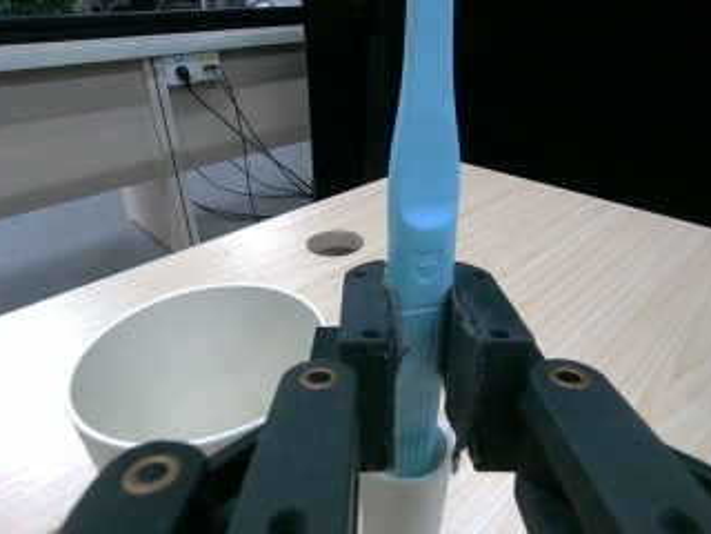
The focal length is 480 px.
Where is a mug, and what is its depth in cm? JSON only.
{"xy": [181, 368], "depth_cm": 17.8}
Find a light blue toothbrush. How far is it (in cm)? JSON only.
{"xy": [421, 190], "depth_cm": 7.1}
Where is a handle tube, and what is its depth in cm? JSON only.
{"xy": [405, 495], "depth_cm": 9.0}
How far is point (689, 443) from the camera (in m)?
0.228
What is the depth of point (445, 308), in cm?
8.9
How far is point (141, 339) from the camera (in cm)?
16.4
